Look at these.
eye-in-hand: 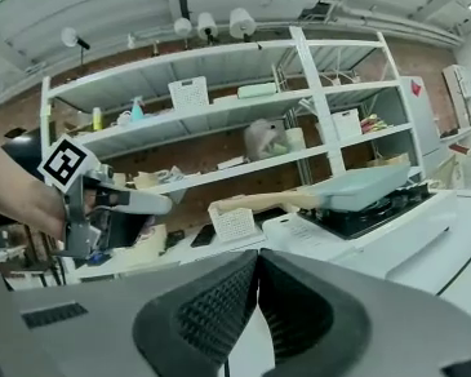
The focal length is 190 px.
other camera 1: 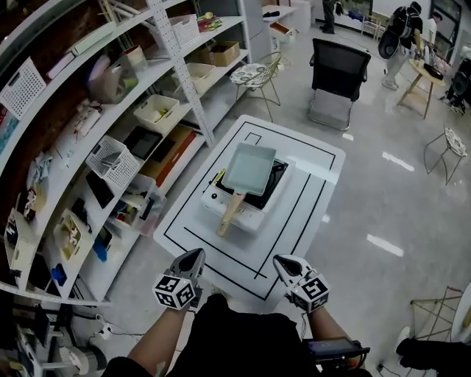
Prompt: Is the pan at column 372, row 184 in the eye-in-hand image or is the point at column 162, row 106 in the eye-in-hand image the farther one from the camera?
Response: the point at column 162, row 106 in the eye-in-hand image

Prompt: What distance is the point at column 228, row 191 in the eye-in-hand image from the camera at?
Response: 1.85 meters

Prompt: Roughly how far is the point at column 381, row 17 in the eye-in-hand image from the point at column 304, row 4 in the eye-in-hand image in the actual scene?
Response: 1.20 meters

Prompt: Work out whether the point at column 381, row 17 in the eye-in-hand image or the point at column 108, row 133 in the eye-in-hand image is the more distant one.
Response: the point at column 381, row 17 in the eye-in-hand image

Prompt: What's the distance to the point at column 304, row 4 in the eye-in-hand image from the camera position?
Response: 1.42 meters

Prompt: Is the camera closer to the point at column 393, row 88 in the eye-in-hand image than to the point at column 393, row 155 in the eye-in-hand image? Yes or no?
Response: yes

